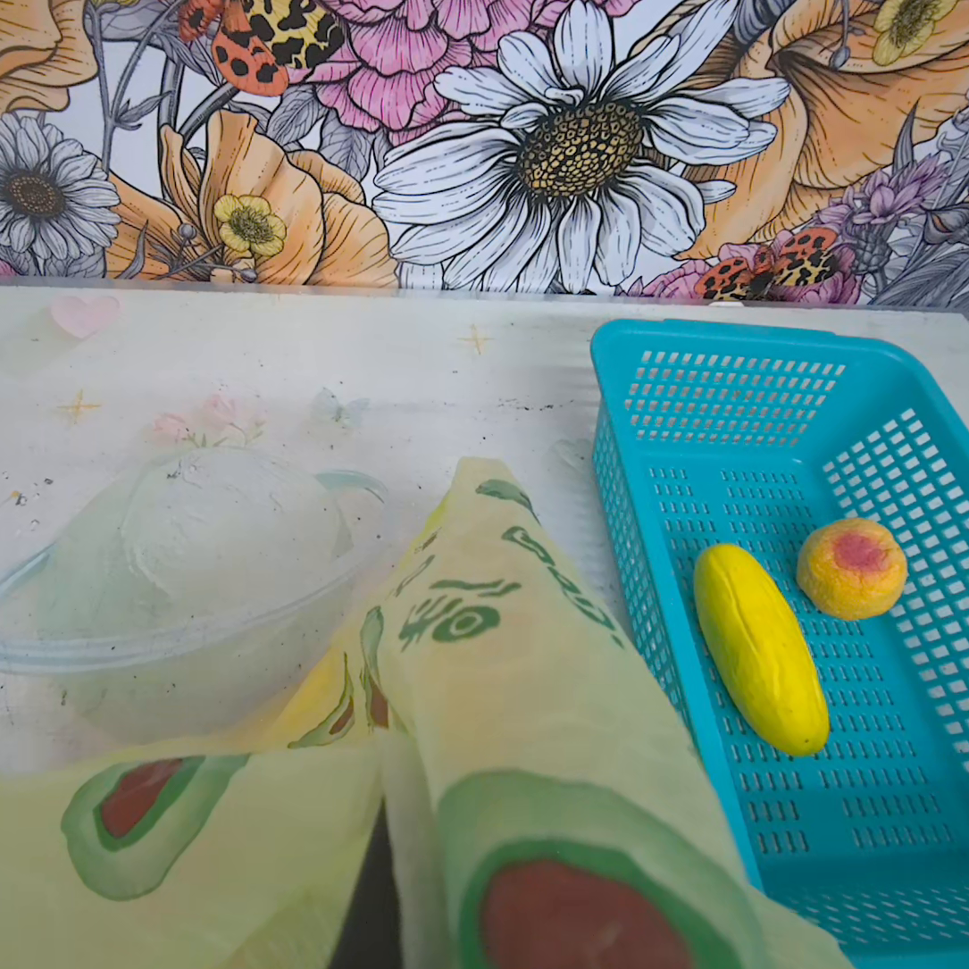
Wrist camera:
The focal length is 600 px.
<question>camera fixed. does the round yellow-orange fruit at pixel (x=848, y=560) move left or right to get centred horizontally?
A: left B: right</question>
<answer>A</answer>
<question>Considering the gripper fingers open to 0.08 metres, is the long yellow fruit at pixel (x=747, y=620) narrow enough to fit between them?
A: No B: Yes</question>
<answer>B</answer>
